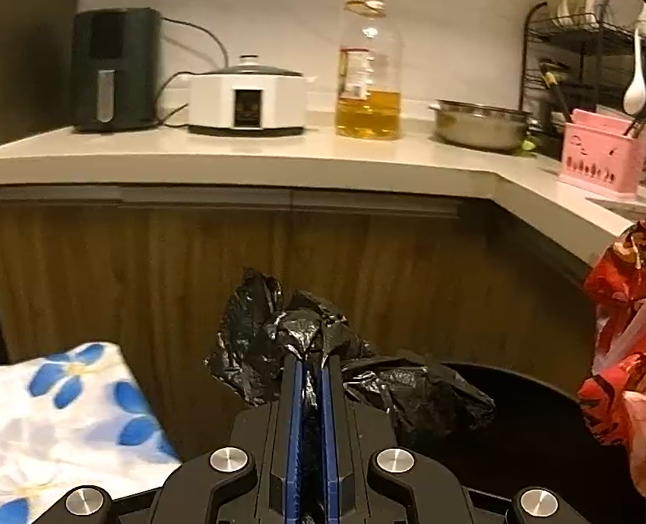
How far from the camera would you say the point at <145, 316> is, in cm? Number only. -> 81.1
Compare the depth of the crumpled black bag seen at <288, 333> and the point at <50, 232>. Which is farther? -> point at <50, 232>
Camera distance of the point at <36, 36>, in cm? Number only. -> 86.5
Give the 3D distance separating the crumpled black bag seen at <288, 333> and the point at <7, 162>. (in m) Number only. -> 0.790
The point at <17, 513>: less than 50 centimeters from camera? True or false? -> True.
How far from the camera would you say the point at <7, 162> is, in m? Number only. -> 0.668
